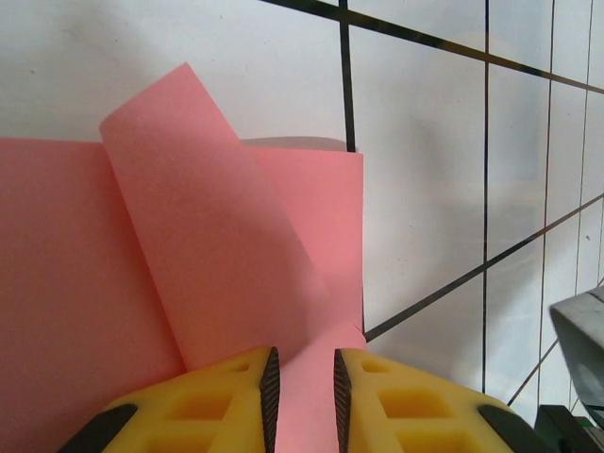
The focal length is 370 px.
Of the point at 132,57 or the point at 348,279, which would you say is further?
the point at 348,279

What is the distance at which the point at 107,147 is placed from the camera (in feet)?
0.215

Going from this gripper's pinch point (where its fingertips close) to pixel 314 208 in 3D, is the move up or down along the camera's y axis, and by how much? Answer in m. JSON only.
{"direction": "up", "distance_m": 0.040}

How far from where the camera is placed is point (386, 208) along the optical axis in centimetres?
12.7

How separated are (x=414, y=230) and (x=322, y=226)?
0.052 metres

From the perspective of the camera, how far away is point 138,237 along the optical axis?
71mm

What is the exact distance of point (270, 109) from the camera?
0.300 ft

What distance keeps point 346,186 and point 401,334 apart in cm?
6.5

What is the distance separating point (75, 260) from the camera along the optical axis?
0.065m

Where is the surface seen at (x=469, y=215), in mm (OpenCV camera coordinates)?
(78, -6, 172)

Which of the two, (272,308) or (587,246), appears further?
(587,246)

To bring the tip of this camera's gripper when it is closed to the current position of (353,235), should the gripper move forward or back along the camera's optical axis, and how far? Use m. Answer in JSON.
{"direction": "forward", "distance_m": 0.020}

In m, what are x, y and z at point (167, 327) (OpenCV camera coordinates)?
(-0.028, 0.021, 0.078)

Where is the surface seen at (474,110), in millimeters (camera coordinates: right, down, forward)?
(78, -53, 167)

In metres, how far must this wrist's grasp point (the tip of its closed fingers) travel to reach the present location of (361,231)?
0.044

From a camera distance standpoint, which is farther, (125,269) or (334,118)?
(334,118)

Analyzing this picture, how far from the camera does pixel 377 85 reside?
11.9 centimetres

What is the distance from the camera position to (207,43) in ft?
0.259

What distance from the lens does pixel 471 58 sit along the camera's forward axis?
160 mm

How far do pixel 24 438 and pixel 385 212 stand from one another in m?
0.107

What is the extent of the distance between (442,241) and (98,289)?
5.12 inches

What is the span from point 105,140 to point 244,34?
41mm

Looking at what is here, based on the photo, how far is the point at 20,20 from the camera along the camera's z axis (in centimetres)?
5.8

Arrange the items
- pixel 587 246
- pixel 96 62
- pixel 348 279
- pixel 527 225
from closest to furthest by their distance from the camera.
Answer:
pixel 96 62 < pixel 348 279 < pixel 527 225 < pixel 587 246

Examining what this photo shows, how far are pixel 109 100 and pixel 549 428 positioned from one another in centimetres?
16.9

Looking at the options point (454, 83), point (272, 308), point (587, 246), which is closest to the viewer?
point (272, 308)

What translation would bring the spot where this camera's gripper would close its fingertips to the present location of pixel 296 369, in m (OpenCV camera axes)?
(-0.002, 0.004, 0.006)
